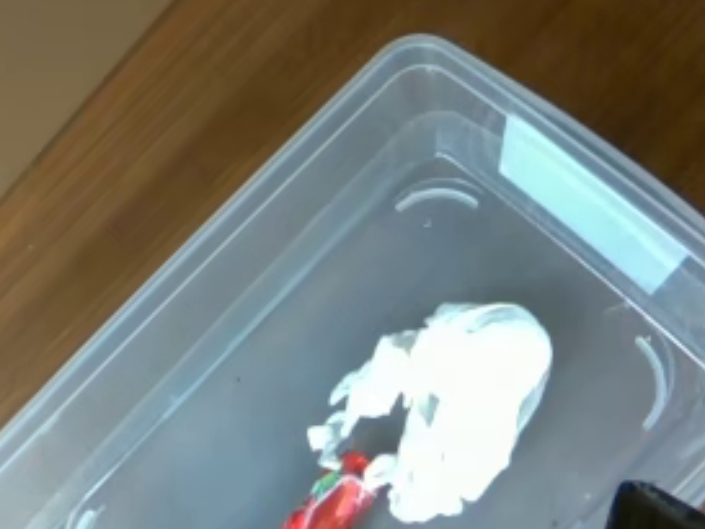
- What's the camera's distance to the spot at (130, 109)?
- That's 47.6cm.
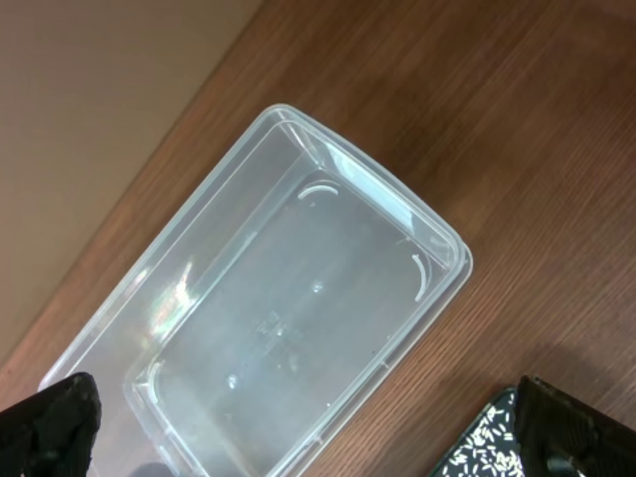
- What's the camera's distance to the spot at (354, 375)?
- That's 36.4cm.
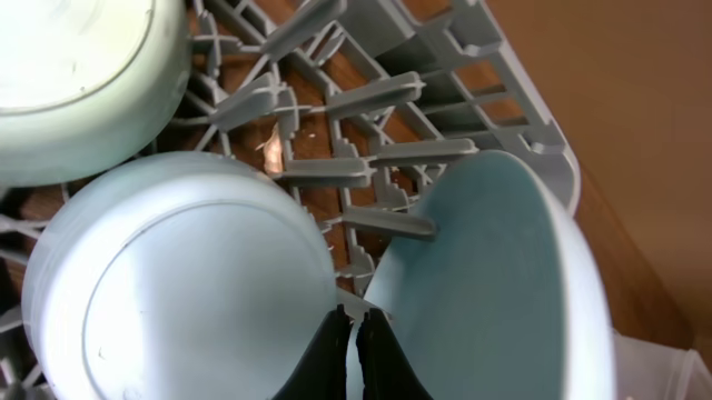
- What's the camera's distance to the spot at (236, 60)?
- That's 20.6cm.
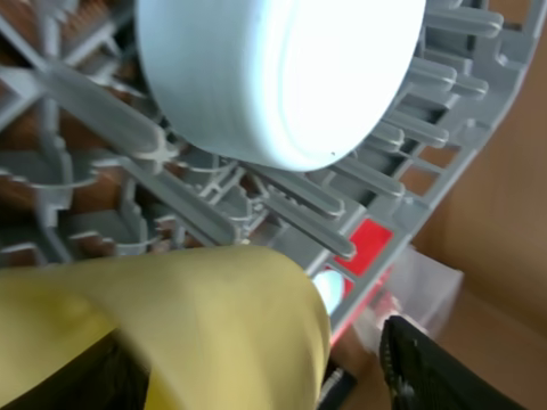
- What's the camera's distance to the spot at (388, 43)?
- That's 14.0cm.
